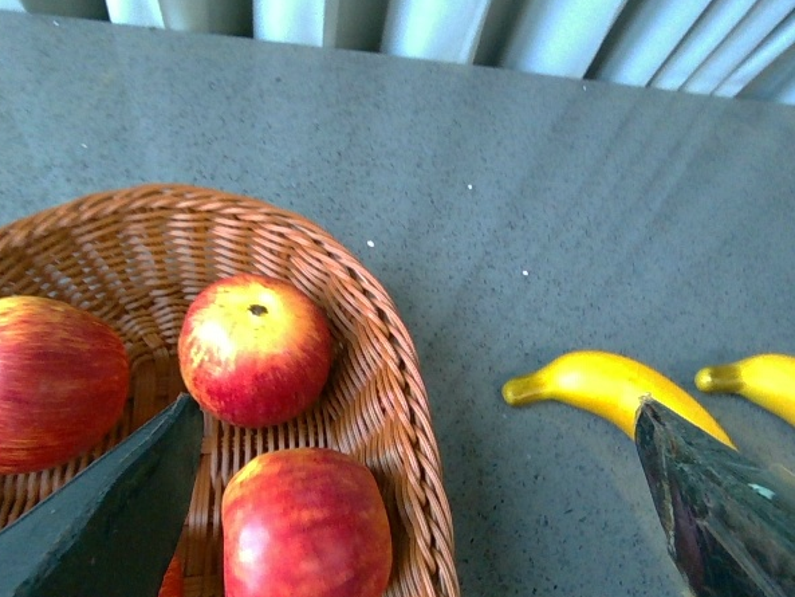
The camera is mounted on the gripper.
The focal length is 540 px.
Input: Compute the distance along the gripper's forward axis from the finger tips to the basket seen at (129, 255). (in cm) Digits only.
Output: 19
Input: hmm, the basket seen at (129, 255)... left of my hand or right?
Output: left
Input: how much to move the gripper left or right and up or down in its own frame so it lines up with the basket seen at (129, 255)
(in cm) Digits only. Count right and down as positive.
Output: [-14, 5]
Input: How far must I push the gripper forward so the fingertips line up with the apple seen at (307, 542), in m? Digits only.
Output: 0.04
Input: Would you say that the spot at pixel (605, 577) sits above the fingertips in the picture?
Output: no
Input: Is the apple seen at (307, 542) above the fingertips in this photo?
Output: no
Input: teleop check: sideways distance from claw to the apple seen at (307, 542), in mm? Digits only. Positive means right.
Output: -28
